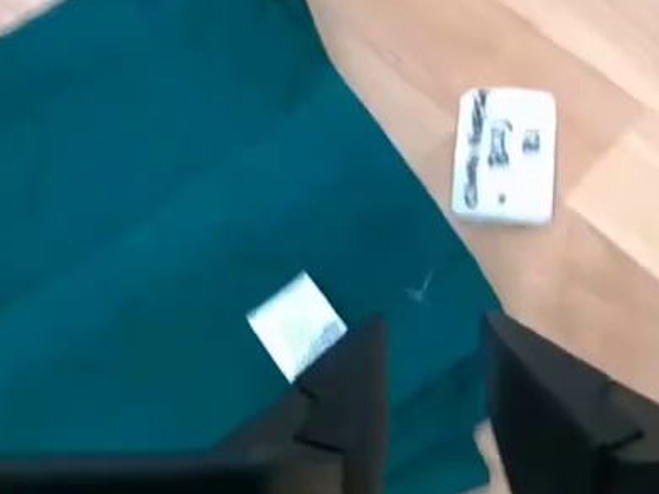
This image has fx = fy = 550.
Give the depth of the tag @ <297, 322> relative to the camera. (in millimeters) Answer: 195 mm
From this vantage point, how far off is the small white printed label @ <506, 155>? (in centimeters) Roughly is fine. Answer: 19 cm
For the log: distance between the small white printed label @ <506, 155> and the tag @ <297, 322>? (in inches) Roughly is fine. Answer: 4 in
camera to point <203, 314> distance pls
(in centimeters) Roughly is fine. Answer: 21 cm
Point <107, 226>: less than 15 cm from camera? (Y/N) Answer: N
